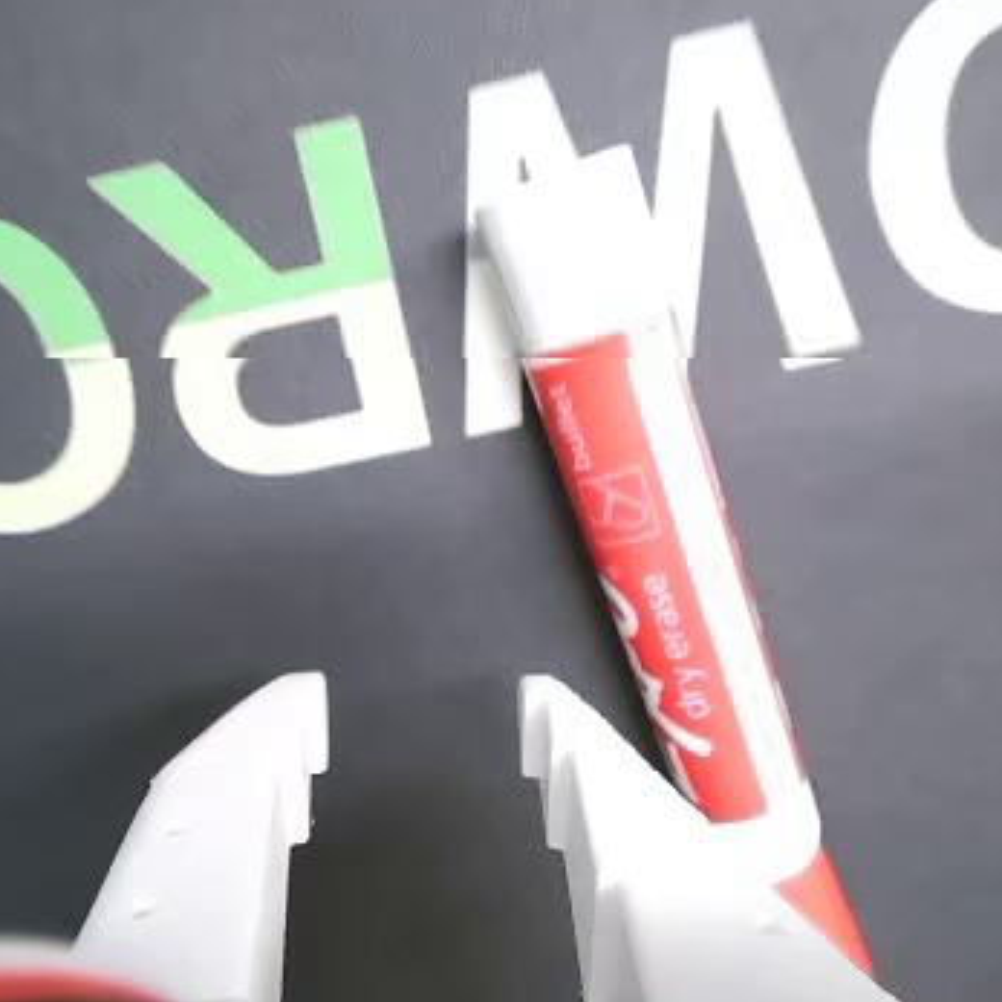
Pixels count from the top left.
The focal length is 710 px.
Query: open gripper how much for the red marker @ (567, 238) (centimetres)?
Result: 1.8 cm.
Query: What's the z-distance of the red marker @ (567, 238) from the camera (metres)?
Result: 0.087 m.
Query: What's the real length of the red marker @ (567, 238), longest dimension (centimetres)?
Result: 9.5 cm.
